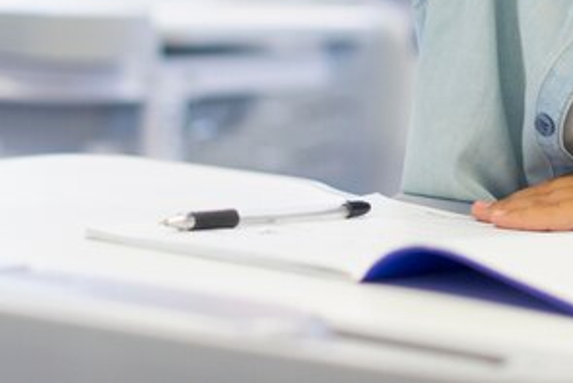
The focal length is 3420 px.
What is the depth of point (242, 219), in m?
1.608
